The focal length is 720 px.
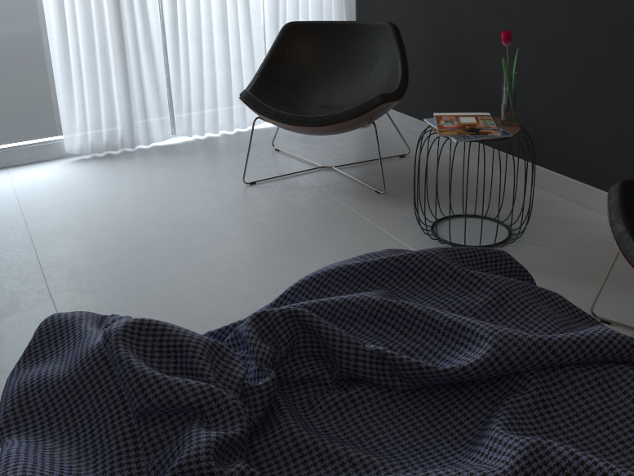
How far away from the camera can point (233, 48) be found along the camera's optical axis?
13.4 feet

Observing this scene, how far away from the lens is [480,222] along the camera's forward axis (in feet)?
9.84

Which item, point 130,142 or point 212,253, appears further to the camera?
point 130,142

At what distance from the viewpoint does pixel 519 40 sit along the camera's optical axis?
3214 mm

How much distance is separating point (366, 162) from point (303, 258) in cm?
111

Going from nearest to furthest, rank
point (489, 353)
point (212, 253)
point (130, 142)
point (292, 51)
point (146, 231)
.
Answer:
point (489, 353), point (212, 253), point (146, 231), point (292, 51), point (130, 142)

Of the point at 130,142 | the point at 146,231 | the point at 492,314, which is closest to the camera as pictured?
the point at 492,314

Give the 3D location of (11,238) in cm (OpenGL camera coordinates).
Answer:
(-128, 0, -297)

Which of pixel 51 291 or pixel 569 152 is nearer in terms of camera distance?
pixel 51 291

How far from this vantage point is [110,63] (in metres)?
3.78

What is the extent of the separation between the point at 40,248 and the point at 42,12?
148 cm

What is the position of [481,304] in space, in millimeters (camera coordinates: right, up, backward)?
(272, -108, -1230)

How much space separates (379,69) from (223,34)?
1001 mm

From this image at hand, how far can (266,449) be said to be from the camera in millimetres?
1036

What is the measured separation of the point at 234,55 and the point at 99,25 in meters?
0.80

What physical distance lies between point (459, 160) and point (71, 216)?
192cm

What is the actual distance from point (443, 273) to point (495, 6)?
2.38m

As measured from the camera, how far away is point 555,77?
308 centimetres

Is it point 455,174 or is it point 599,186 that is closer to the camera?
point 599,186

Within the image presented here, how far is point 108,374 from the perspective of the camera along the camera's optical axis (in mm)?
1057

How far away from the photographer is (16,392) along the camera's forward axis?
1101 millimetres

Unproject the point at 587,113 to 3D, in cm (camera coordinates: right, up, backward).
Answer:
(111, 51, -299)

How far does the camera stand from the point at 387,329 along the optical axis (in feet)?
3.91
